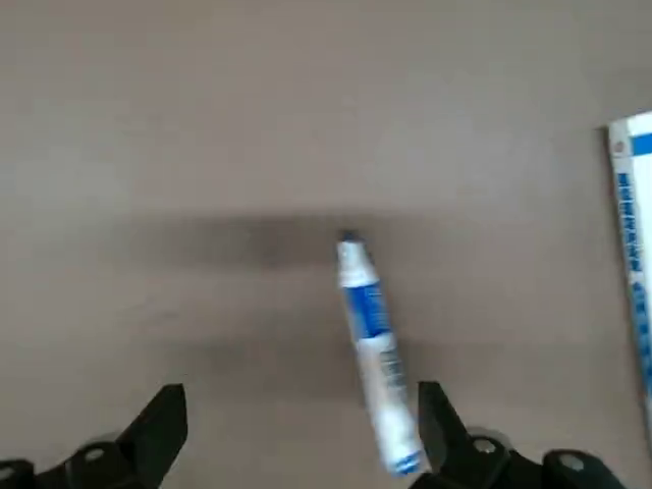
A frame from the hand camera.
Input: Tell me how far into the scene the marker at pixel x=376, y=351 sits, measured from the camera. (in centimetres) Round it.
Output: 21 centimetres
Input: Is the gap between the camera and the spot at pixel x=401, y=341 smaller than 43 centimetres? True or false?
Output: True
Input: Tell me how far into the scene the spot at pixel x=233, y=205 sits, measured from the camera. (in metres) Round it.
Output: 0.22 metres
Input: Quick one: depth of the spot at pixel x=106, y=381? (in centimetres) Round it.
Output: 25 centimetres
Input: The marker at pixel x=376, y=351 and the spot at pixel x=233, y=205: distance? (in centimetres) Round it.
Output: 11 centimetres
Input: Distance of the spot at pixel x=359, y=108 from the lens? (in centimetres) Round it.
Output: 21 centimetres
